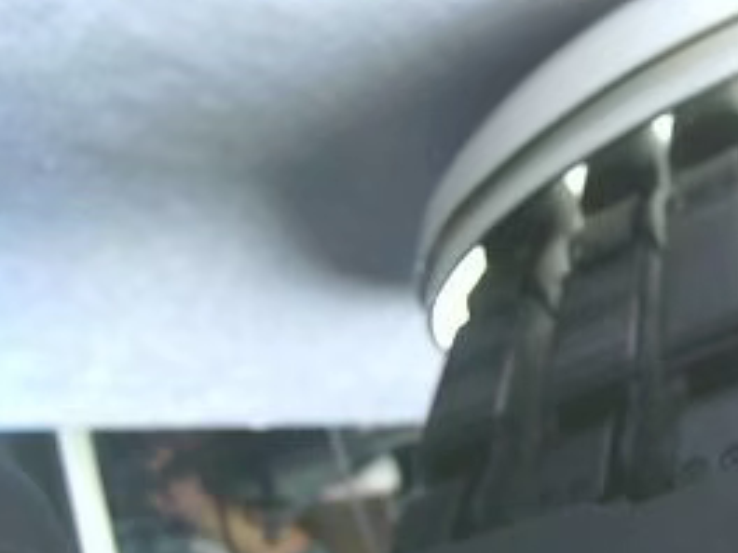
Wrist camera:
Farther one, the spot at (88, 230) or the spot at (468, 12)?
the spot at (88, 230)

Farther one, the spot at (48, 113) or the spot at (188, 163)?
the spot at (188, 163)

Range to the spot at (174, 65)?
17.9 centimeters

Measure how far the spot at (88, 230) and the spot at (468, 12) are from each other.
9.8 centimeters

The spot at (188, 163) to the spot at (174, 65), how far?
3.4 centimeters

